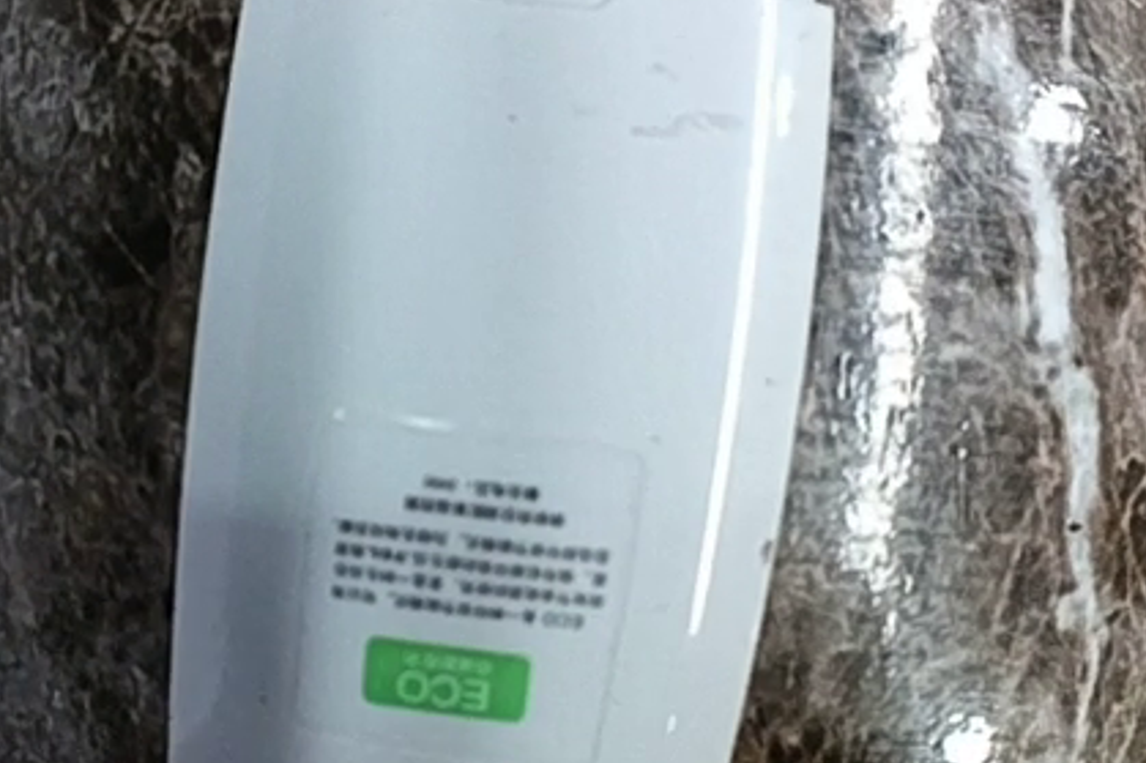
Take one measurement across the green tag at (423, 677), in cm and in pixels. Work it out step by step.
Actual size ≈ 1.5 cm
Opposite edges: (363, 669), (526, 691)
Size in the image = sqrt((526 - 363)^2 + (691 - 669)^2) = 164 px
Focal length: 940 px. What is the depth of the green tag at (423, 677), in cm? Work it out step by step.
Depth = focal length * actual size / size in the image = 940 * 1.5 / 164 = 8.6 cm
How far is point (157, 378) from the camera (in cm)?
10.1
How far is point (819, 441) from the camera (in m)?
0.09
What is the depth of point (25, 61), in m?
0.10
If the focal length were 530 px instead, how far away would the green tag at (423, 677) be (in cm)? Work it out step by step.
Depth = focal length * actual size / size in the image = 530 * 1.5 / 164 = 4.8 cm
